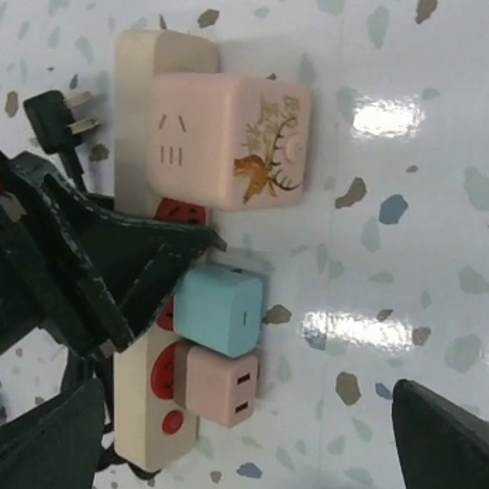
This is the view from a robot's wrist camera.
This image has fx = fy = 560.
In the picture, is moving to the red outlet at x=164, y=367 from the centre a move away from or towards the left edge?
towards
In top-left-origin pixel coordinates, is the y of the red outlet minus the y of the pink cube at x=227, y=140 negative or positive?
positive
Going from the top of the image toward the bottom, which do you get to later: the red outlet or the pink cube at x=227, y=140?
the red outlet
To measure how far the red outlet is from the gripper, holding the tape's zero end at the red outlet, which way would the tape run as seen from the camera, right or left?
right
